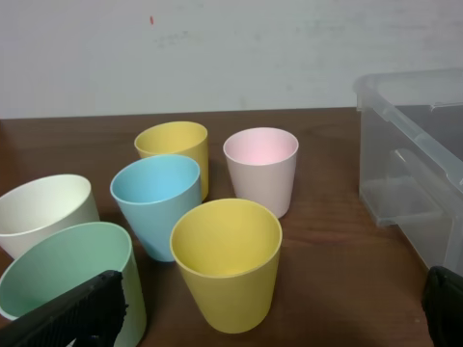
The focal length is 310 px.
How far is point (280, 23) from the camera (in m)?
0.508
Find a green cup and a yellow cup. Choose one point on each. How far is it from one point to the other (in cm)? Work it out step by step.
Green cup: at (88, 250), depth ~ 23.3 cm
Yellow cup: at (228, 234), depth ~ 25.3 cm
Difference across the image ~ 10.3 cm
Depth difference = 25.3 - 23.3 = 2.0 cm
Straight-line distance = sqrt(difference across the image**2 + depth difference**2) = sqrt(10.3**2 + 2.0**2) = 10.5 cm
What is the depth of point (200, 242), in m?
0.242
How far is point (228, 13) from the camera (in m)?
0.499
